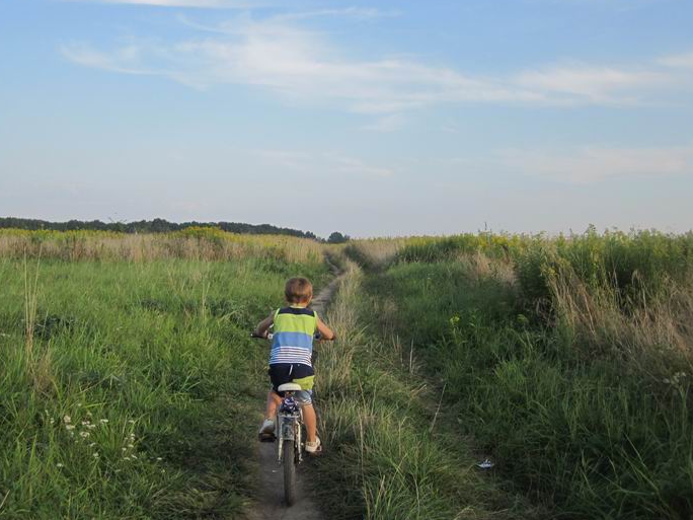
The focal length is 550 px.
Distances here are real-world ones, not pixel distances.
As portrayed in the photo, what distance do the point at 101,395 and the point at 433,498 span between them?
3097 mm

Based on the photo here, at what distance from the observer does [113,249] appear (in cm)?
1806

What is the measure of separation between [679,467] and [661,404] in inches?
40.7

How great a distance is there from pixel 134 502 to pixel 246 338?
502cm

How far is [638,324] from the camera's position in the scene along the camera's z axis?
21.1 feet

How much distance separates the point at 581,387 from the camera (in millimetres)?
5429

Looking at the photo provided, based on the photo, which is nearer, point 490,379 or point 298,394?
point 298,394

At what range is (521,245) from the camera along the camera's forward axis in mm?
13530

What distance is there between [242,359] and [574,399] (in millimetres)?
4340

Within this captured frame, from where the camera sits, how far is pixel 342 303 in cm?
1144

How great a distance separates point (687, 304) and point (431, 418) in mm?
3273

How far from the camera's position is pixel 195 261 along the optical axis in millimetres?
16830

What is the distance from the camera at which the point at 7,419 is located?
174 inches

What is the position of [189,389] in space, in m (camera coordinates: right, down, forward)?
(-1.72, 1.42, 6.01)

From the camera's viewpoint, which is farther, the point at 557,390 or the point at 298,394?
the point at 557,390

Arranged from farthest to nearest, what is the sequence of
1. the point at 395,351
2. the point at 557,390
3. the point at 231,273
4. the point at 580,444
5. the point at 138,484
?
the point at 231,273, the point at 395,351, the point at 557,390, the point at 580,444, the point at 138,484

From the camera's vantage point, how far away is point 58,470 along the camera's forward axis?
371 cm

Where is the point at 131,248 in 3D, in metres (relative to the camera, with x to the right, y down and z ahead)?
(-7.21, -0.37, 18.26)

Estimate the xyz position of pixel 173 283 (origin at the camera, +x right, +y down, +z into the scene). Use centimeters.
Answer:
(-340, 46, 1076)

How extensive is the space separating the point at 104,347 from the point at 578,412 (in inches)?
199

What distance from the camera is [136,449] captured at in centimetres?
442

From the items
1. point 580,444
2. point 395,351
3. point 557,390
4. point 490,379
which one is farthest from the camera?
point 395,351

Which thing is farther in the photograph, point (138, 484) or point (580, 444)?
point (580, 444)
